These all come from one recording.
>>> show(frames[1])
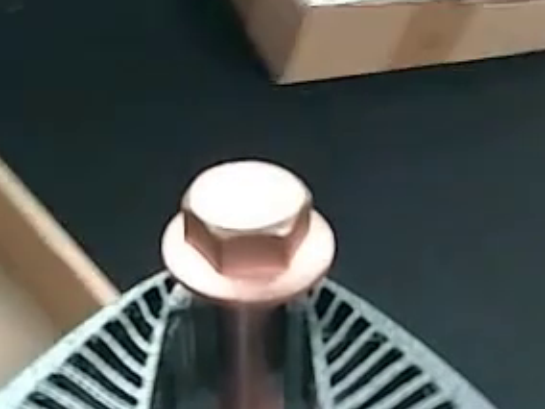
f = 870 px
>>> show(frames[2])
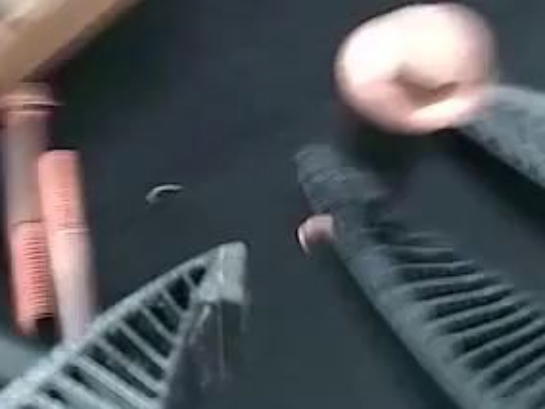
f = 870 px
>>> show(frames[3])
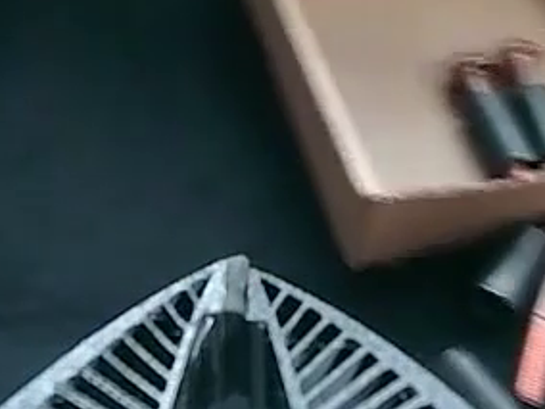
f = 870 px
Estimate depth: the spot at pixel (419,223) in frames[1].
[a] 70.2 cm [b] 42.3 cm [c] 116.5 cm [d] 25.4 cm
b

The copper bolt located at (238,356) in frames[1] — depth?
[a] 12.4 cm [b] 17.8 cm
a

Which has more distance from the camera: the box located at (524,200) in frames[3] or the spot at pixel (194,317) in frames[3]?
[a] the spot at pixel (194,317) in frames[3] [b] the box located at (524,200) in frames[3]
b

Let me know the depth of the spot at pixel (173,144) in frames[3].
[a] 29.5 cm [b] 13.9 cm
a

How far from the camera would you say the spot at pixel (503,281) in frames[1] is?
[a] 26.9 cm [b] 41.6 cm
b

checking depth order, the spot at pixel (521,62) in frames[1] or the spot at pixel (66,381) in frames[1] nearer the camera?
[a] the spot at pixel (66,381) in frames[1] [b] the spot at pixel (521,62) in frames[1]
a

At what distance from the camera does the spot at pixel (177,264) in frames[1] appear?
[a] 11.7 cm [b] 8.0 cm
a

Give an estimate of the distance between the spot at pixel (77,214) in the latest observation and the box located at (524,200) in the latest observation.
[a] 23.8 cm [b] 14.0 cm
b

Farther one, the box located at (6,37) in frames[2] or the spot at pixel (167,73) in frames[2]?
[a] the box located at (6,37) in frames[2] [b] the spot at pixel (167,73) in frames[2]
b

